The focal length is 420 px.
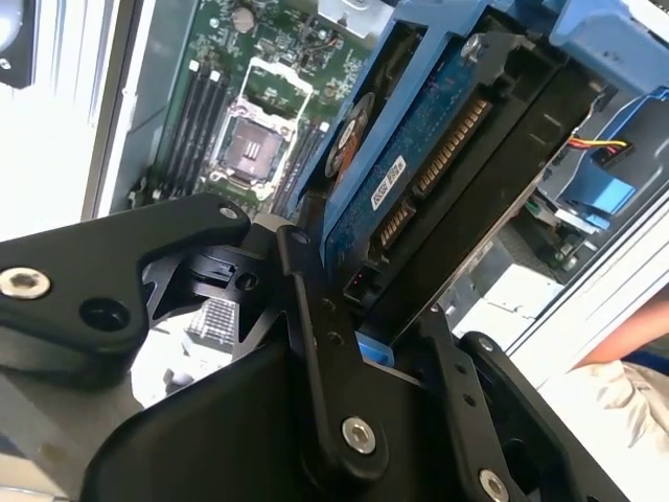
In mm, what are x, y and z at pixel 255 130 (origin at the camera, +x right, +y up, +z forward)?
(-82, 126, 441)

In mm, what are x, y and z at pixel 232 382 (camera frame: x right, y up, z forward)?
(-18, -24, 73)

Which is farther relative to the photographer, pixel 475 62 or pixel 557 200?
pixel 557 200

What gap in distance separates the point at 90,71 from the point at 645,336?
101.4 centimetres

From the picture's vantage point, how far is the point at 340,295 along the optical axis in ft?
0.321

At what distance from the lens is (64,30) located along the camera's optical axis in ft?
1.351

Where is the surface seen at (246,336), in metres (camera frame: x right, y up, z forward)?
(-0.023, -0.023, 0.108)

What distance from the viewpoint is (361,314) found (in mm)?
111

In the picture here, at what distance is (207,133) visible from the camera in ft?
1.446

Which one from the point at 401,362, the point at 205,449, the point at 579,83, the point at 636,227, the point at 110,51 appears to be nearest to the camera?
the point at 205,449

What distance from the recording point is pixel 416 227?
0.327ft

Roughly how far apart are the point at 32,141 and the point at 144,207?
19.46 inches

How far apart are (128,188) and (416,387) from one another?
38.8 cm

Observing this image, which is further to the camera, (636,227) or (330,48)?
(330,48)

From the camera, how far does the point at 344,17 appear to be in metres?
0.394

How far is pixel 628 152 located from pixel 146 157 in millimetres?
438

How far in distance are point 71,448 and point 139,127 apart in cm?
35.0

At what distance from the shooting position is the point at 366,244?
0.353 ft

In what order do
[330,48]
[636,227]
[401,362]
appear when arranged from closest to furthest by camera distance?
1. [401,362]
2. [636,227]
3. [330,48]

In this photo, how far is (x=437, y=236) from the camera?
0.099m

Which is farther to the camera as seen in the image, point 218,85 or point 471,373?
point 218,85

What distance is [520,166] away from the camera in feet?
0.290

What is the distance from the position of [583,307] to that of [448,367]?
365mm
